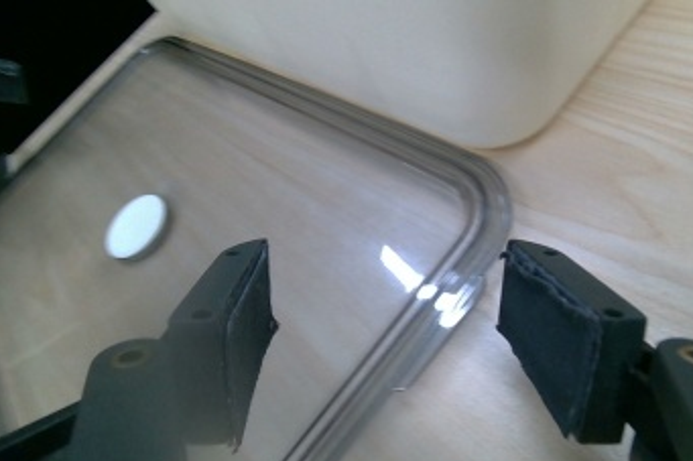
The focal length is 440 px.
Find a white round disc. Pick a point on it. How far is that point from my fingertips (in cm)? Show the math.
Where the fingertips would meet: pixel (383, 267), depth ≈ 11.2 cm
White round disc: pixel (135, 228), depth ≈ 21.3 cm
Forward = object depth − fingertip depth = 21.3 − 11.2 = 10.1 cm
Right of the fingertips ≈ -11.2 cm
Down from the fingertips ≈ -1.3 cm
Distance = √(forward² + right² + down²) = √(10.1² + (-11.2)² + (-1.3)²) = 15.1 cm
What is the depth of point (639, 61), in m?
0.154
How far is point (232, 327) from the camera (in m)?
0.071
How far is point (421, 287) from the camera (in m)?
0.145
